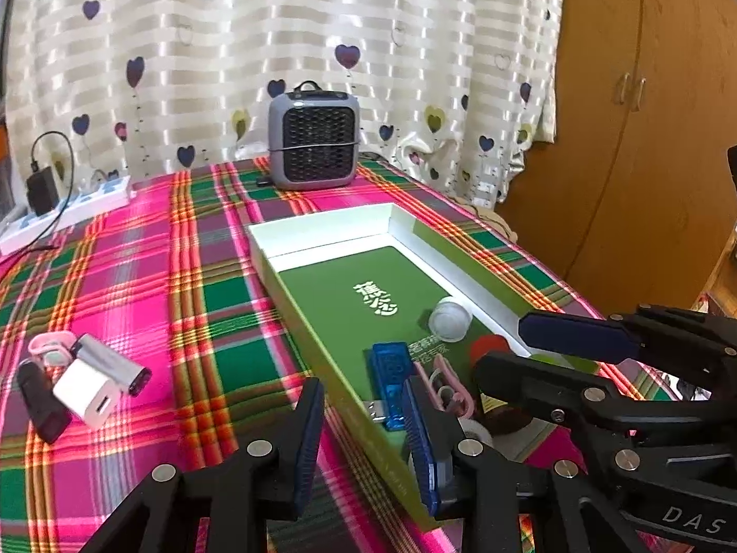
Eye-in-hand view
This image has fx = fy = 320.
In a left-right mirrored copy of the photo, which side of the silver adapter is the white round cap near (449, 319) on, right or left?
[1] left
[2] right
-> 1
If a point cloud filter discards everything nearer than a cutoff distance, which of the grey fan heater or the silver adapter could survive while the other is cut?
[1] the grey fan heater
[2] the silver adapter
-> 1
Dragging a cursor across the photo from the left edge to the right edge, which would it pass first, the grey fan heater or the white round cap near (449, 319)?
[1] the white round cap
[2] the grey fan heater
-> 2
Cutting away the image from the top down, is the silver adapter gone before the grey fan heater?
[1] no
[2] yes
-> 1
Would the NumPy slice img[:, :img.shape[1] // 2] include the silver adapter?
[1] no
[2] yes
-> 2
